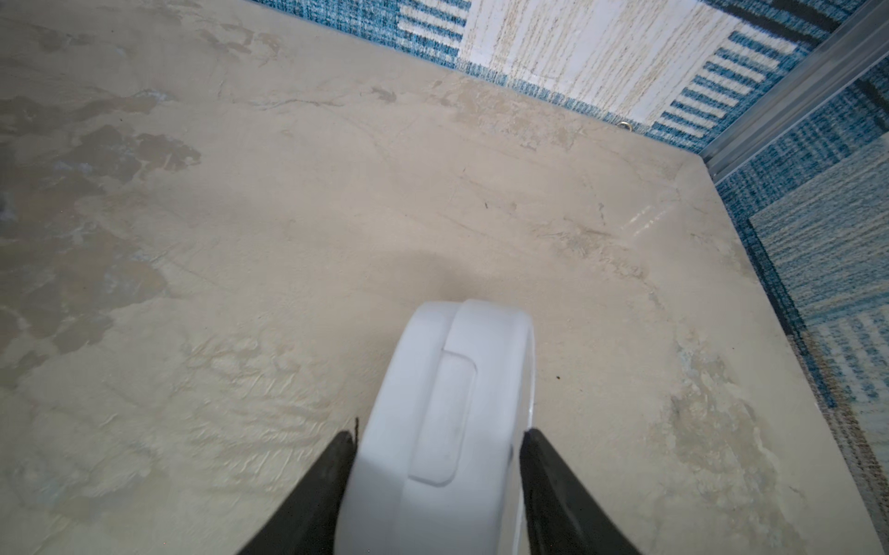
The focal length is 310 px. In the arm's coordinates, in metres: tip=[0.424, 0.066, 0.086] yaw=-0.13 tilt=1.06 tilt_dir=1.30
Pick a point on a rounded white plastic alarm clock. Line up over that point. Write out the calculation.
Rounded white plastic alarm clock: at (448, 385)
Spot straight below the gripper: (441, 452)
Offset right in the picture ≈ -0.003 m
Offset up in the picture ≈ 0.015 m
Picture right, in the arm's axes = (cos(yaw), sin(yaw)) = (cos(-0.13), sin(-0.13)) = (0.992, -0.130)
Picture up, in the arm's axes = (-sin(yaw), cos(yaw)) = (0.130, 0.992)
Move = offset right × picture right + offset up × picture up = -0.003 × (0.992, -0.130) + 0.015 × (0.130, 0.992) = (-0.001, 0.015) m
Goal = tip + move = (0.424, 0.066) + (-0.001, 0.015) = (0.423, 0.081) m
Length of the move = √((-0.001)² + 0.015²) = 0.015 m
Lined up before moving (within 0.02 m)? 0.015 < 0.02, so yes
